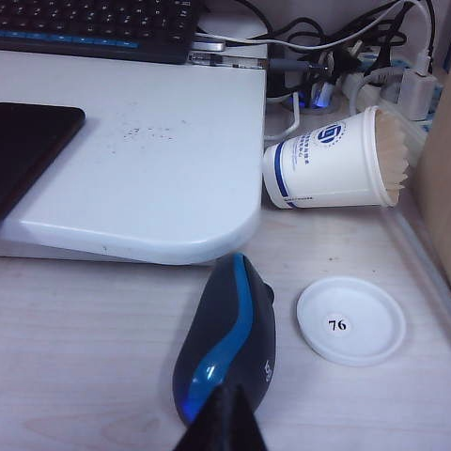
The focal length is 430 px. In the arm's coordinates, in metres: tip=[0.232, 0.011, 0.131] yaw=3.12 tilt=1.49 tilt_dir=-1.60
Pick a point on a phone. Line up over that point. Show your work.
Phone: pixel (8, 160)
Going straight down, the gripper lands: below the image
Error right in the image ≈ -0.162 m
Error up in the image ≈ 0.190 m
Image right, in the arm's axes = (cos(yaw), sin(yaw)) = (cos(3.12), sin(3.12)) = (-1.000, 0.022)
Image up, in the arm's axes = (-sin(yaw), cos(yaw)) = (-0.022, -1.000)
Move = error right * image right + error up * image up = -0.162 * (-1.000, 0.022) + 0.190 * (-0.022, -1.000) = (0.158, -0.194) m
Target = tip + move = (0.232, 0.011) + (0.158, -0.194) = (0.390, -0.183) m
Length of the move = sqrt(0.158^2 + (-0.194)^2) = 0.250 m
Lined up before the move (within 0.02 m)? 0.250 >= 0.02, so no
